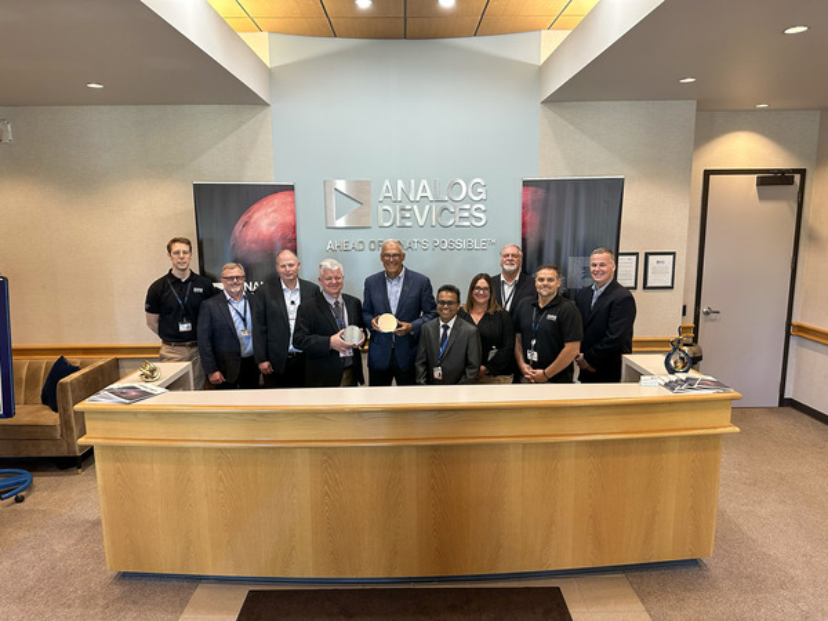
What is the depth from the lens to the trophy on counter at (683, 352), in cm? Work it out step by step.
Edges: (681, 325), (681, 373)
Real size across the line of sight ≈ 28.0 cm
Size in the image = 373 − 325 = 48 px
Focal length ≈ 540 px
Depth = focal length × real size / size in the image = 540 × 28.0 / 48 = 315.0 cm
